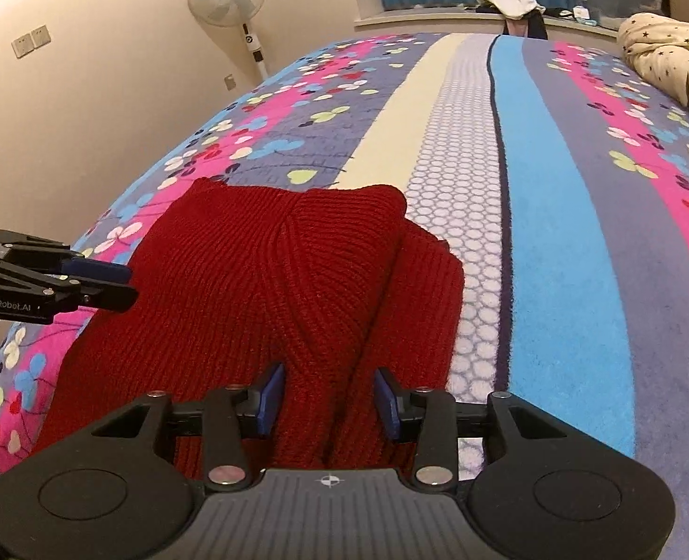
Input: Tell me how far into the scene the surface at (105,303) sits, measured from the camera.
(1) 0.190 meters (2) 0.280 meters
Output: (1) 0.190 meters
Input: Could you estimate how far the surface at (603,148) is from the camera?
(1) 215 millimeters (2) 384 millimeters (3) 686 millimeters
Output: (2) 384 millimeters
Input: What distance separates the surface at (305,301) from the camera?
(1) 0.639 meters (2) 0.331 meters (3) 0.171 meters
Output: (3) 0.171 meters
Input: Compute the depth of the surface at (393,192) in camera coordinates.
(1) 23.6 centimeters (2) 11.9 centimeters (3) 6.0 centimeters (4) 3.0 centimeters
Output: (1) 23.6 centimeters
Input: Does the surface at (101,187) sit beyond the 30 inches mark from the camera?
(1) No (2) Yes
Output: (2) Yes
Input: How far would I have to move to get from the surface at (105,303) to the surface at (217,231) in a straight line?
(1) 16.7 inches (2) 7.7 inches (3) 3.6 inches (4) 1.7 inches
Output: (3) 3.6 inches
